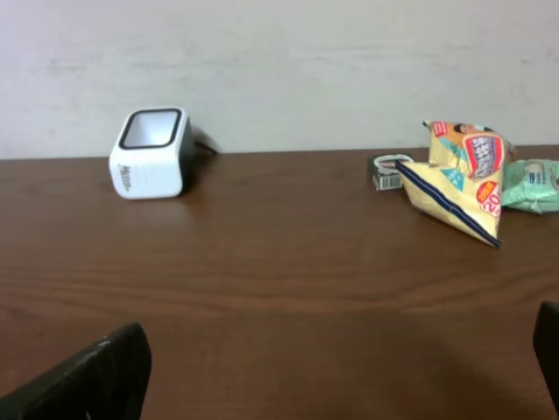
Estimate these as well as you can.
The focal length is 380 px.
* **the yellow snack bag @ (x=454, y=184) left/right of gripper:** right
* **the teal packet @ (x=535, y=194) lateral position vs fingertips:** right by 23 centimeters
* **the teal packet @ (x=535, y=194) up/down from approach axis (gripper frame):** down by 9 centimeters
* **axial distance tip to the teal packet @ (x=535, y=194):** 32 centimeters
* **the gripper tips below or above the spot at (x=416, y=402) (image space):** above
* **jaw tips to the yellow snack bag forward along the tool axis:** 30 centimeters
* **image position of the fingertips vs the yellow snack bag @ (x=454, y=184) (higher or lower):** lower
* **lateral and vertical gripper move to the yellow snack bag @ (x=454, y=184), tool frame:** right by 13 centimeters; down by 7 centimeters
